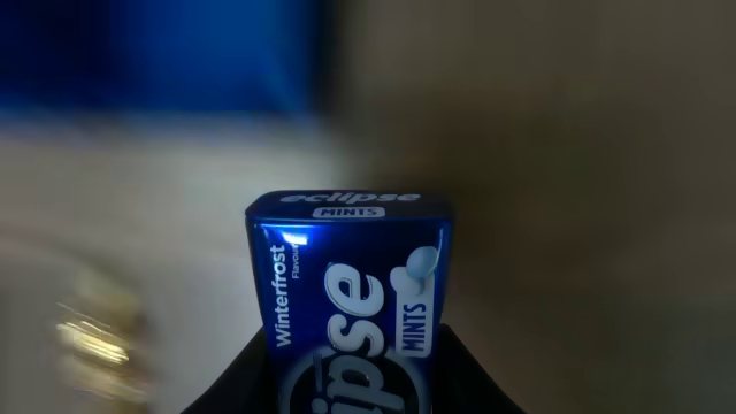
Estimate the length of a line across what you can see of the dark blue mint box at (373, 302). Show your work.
True size ≈ 3.2 cm
Edges: (259, 302), (442, 302)
Apparent size = 442 − 259 = 183 px
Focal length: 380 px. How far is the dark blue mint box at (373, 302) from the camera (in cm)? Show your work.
Depth = focal length × true size / apparent size = 380 × 3.2 / 183 = 6.6 cm
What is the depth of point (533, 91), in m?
0.158
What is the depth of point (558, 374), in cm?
17.4
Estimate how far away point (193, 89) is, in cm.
15.7
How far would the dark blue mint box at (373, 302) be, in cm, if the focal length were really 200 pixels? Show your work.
Depth = focal length × true size / apparent size = 200 × 3.2 / 183 = 3.5 cm
